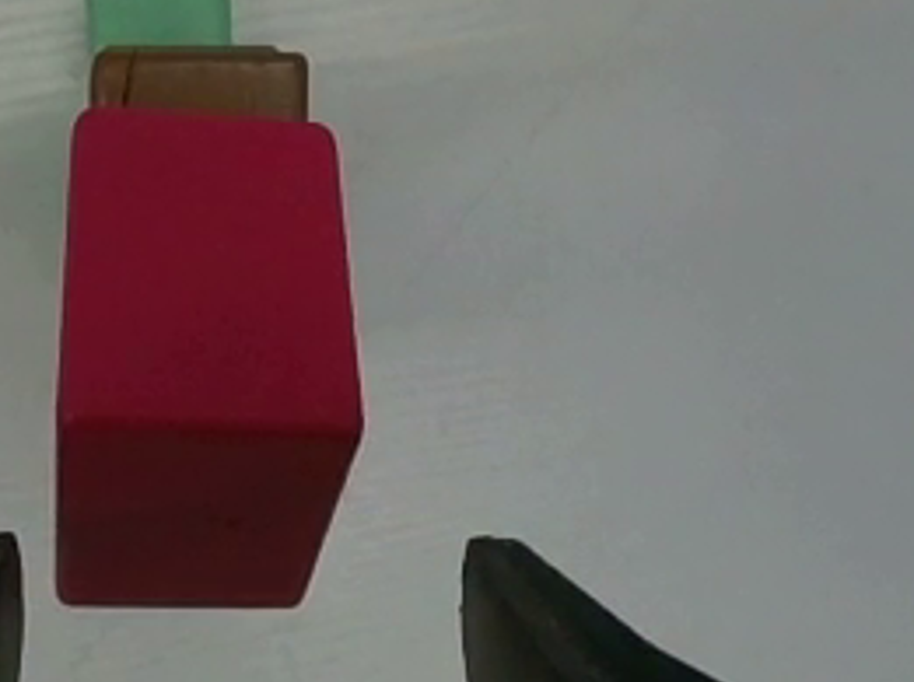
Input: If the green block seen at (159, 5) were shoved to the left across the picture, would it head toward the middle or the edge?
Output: the edge
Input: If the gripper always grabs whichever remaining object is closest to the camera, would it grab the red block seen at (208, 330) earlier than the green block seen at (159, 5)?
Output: yes
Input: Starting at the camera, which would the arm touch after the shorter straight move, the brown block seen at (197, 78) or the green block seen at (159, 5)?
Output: the brown block
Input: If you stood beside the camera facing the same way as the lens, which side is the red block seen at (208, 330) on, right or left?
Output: left
